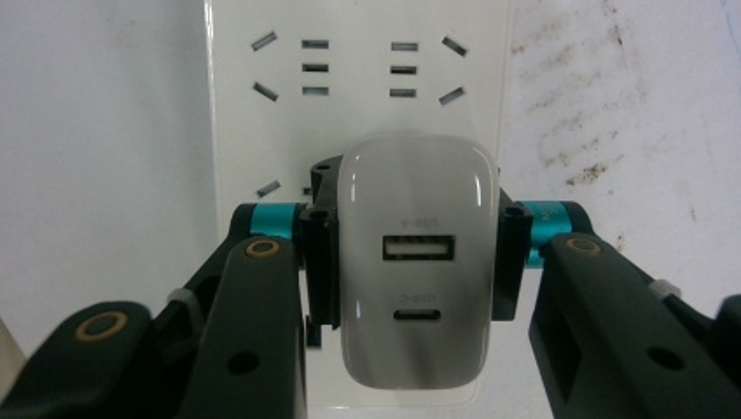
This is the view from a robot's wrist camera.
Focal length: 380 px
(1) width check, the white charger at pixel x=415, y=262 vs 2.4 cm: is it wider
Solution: Yes.
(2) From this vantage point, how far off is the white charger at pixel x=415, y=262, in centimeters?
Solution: 8.5 cm.
